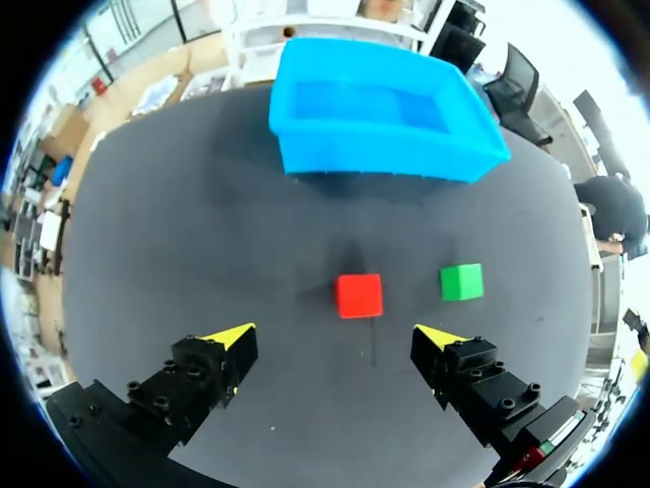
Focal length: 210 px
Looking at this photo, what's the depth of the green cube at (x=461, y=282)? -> About 15.8 centimeters.
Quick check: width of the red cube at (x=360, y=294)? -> About 3.3 centimeters.
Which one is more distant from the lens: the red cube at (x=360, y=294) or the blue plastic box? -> The blue plastic box.
